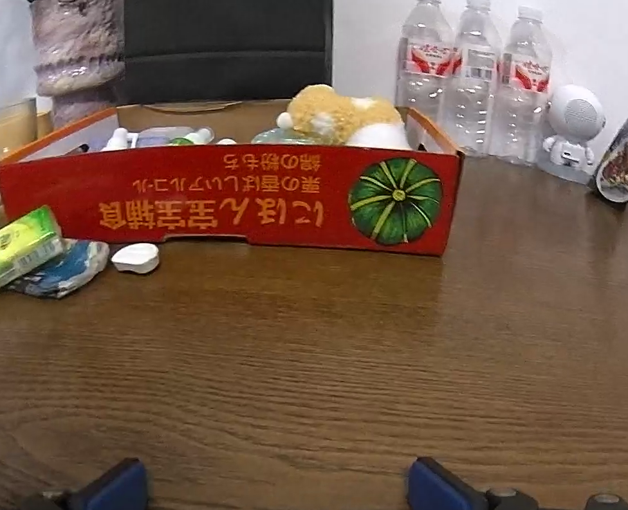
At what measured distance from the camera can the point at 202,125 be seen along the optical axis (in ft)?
1.627

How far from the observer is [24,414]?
16.9 centimetres

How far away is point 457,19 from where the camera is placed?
1.882 ft

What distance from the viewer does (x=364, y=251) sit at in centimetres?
31.7

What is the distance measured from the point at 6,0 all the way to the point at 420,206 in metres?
0.774

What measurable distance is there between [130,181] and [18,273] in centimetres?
9.3

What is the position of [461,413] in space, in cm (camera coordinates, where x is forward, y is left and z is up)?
(18.3, -6.2, -6.3)

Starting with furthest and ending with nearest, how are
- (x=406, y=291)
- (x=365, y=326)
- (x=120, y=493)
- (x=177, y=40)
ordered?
(x=177, y=40) → (x=406, y=291) → (x=365, y=326) → (x=120, y=493)

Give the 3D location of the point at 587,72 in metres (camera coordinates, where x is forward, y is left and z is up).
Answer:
(0.571, -0.386, 0.279)

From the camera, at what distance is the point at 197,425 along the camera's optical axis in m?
0.171

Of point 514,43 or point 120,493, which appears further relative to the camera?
point 514,43

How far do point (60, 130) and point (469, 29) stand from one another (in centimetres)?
50.2

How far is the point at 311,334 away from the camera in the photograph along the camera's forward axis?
9.00 inches

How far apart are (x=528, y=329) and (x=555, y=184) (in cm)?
36.8

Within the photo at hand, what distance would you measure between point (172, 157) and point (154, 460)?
0.636 feet

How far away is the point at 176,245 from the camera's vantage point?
0.317 metres

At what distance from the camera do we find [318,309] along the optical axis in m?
0.250

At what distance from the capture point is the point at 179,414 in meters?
0.177

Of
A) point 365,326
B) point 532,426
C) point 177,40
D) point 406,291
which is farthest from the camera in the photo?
point 177,40

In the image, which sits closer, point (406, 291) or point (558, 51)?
point (406, 291)

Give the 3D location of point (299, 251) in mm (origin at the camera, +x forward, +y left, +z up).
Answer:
(312, 9, 3)

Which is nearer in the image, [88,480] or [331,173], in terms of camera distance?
[88,480]

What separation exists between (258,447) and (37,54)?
2.036ft
